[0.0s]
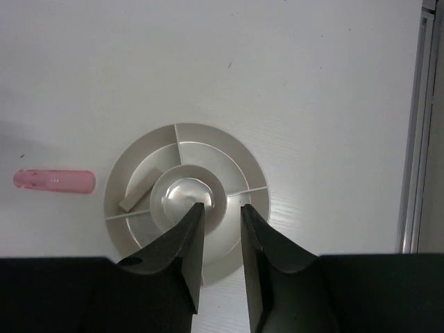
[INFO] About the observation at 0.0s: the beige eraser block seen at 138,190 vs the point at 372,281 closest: the point at 372,281
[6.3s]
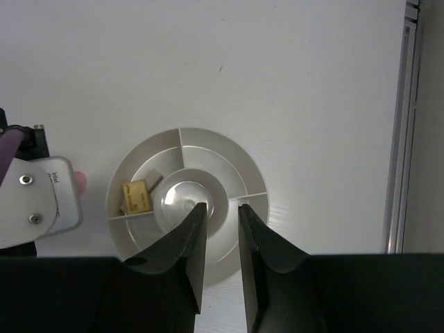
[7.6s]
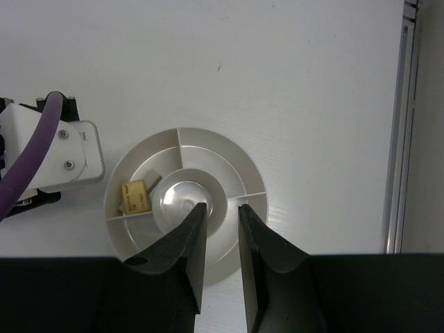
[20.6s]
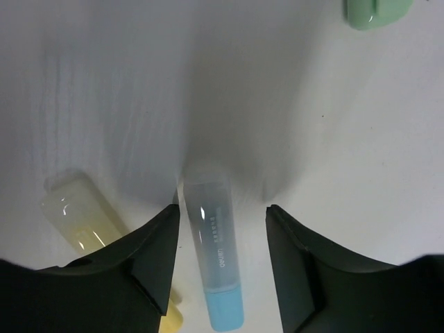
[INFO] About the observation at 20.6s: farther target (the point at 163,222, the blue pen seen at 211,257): the blue pen seen at 211,257
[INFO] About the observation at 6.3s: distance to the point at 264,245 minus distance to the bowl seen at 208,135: -175 millimeters
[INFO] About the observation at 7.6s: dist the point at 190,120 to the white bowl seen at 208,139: 101 millimeters
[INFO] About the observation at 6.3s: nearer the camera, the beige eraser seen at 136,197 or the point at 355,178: the beige eraser seen at 136,197
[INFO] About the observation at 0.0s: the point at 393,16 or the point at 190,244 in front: the point at 190,244
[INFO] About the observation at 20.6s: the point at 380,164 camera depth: 159 millimeters
